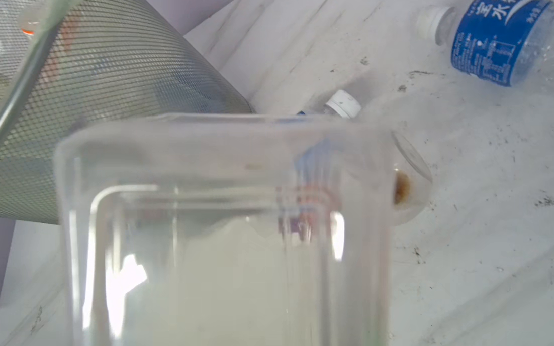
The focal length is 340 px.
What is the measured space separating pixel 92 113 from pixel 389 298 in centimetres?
28.3

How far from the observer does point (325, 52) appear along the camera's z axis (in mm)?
426

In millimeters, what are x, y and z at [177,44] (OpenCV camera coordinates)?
(-97, -117, 310)

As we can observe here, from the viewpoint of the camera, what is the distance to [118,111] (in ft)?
0.80

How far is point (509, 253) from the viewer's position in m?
0.29

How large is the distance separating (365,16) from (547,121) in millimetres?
207

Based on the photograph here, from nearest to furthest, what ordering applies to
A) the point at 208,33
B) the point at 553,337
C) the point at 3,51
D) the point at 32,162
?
the point at 32,162
the point at 553,337
the point at 3,51
the point at 208,33

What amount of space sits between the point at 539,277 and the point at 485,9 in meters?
0.19

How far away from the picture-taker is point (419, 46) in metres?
0.37

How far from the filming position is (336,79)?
40.9 cm

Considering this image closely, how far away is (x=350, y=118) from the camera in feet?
1.15

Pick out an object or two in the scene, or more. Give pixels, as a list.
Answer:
- clear bottle [220, 266]

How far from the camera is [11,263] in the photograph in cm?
69.1

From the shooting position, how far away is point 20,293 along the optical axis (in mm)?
636

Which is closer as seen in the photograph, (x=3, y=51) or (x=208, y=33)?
(x=3, y=51)

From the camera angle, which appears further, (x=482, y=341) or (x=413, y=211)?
(x=413, y=211)

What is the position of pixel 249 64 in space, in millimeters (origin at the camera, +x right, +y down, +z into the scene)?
(-42, -152, 488)

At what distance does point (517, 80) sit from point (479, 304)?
167 millimetres
